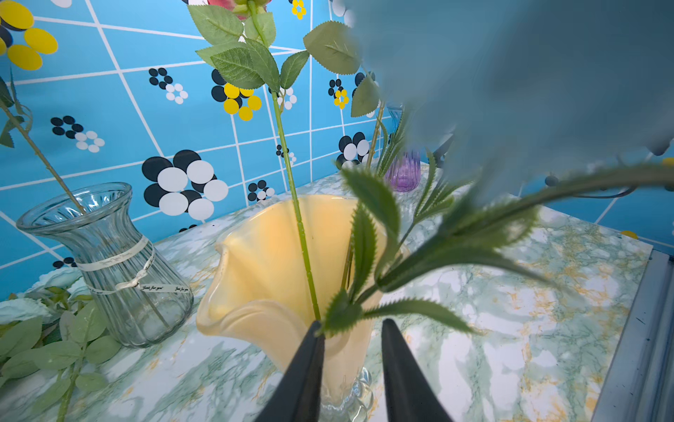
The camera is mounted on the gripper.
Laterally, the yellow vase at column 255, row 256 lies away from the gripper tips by 8.1 cm to the left.
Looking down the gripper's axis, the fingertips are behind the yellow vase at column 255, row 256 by 10.1 cm.
